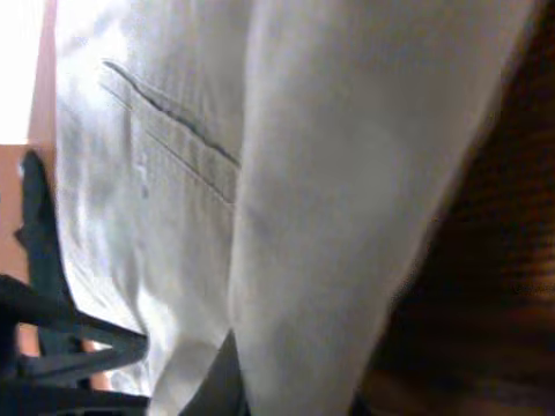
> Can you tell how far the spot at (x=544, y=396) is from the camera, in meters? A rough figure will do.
Roughly 0.07 m from the viewpoint.
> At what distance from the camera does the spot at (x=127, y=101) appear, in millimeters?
Depth: 214 mm.
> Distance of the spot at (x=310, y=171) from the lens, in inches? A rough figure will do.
Roughly 4 in.
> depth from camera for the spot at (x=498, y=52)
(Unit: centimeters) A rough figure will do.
7 cm from the camera.
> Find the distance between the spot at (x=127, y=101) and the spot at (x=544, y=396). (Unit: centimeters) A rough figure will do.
approx 22 cm
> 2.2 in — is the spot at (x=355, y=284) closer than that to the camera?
no
